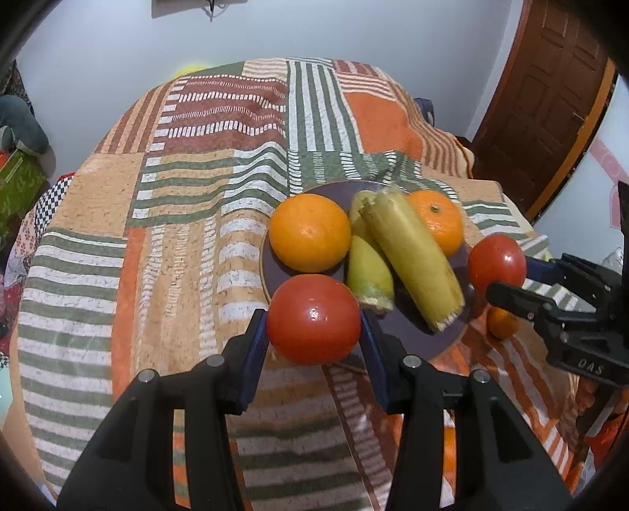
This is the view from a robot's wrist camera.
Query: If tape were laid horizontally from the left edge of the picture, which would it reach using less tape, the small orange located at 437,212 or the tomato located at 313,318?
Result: The tomato
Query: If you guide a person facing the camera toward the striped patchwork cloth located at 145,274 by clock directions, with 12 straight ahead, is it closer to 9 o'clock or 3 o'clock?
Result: 3 o'clock
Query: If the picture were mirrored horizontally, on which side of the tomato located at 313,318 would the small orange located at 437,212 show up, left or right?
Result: Left
